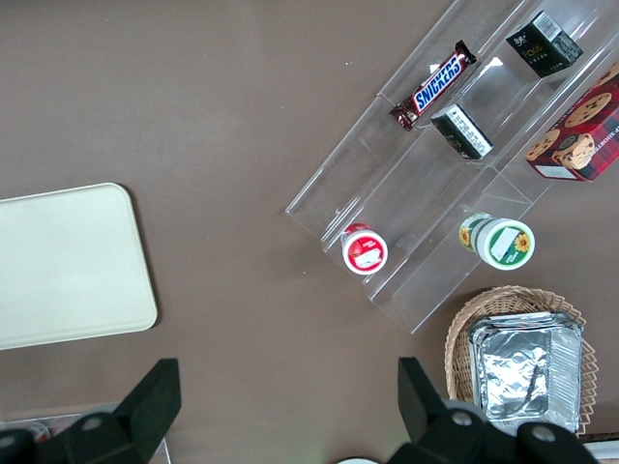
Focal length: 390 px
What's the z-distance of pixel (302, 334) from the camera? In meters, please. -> I'd say 0.642 m.
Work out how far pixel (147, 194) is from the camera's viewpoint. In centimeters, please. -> That's 60.3 cm.
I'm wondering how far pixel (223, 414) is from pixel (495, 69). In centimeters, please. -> About 70.1 cm.
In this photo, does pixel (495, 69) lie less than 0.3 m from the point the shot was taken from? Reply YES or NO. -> NO
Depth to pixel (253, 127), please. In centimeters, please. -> Depth: 58.1 cm.
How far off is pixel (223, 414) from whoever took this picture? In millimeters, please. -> Pixel (223, 414) sits about 671 mm away.
